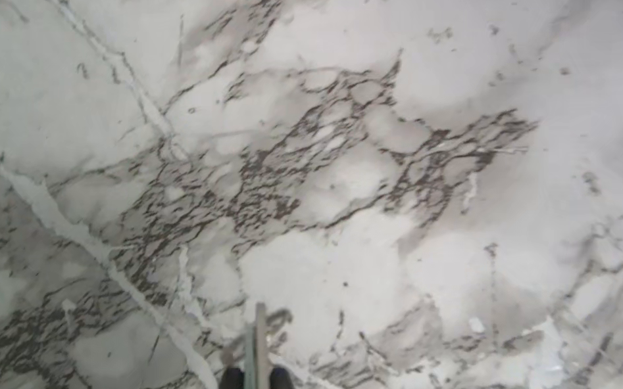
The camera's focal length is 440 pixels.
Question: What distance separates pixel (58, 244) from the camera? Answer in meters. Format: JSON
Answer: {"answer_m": 0.143}

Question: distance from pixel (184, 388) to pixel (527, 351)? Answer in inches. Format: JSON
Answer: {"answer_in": 4.6}

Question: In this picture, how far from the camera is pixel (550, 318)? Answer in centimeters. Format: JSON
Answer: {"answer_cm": 17.3}

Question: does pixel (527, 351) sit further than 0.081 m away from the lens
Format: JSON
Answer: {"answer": true}

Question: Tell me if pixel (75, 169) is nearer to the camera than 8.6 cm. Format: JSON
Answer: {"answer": false}

